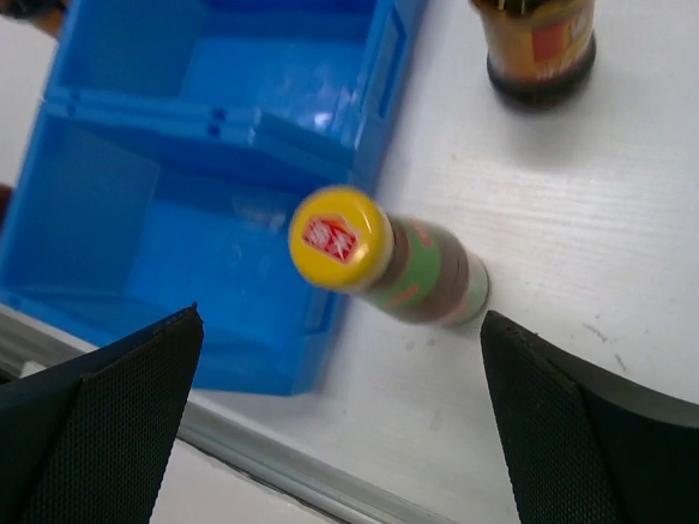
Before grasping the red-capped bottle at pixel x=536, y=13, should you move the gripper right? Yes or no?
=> yes
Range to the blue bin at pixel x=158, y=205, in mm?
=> around 434mm
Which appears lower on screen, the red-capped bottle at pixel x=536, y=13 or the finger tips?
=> the finger tips
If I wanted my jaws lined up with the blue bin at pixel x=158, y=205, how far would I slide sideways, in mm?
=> 182mm left
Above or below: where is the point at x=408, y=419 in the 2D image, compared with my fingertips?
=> below
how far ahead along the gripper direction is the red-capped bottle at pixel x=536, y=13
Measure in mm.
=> around 147mm
